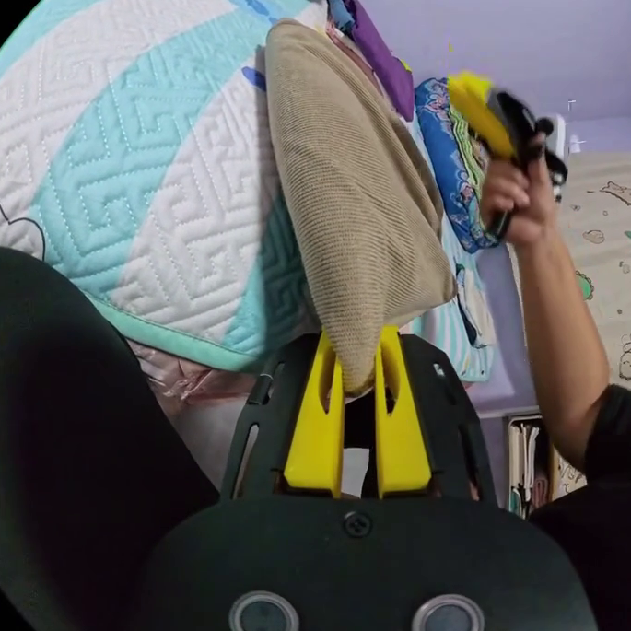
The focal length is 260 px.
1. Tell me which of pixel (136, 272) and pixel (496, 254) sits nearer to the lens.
pixel (136, 272)
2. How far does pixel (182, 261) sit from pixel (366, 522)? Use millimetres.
approximately 152 millimetres
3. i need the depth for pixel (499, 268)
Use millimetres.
approximately 1208 millimetres
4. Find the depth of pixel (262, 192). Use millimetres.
approximately 174 millimetres
